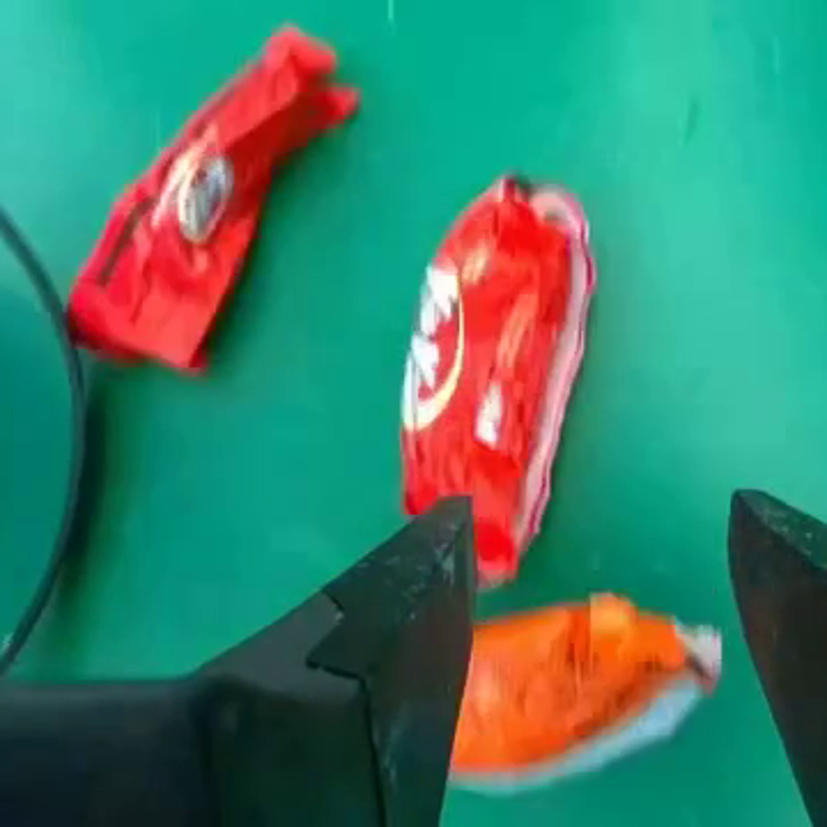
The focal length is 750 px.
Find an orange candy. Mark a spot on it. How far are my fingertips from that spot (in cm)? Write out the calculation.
Where the fingertips would meet: at (598, 537), depth ≈ 10.9 cm
Orange candy: at (563, 676), depth ≈ 13.0 cm
Forward = object depth - fingertip depth = 13.0 - 10.9 = 2.1 cm
Right of the fingertips ≈ -0.4 cm
Down from the fingertips ≈ 2.8 cm
Total distance = √(forward² + right² + down²) = √(2.1² + (-0.4)² + 2.8²) = 3.5 cm
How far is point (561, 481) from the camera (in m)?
0.161
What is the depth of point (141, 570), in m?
0.169
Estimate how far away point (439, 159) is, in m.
0.177
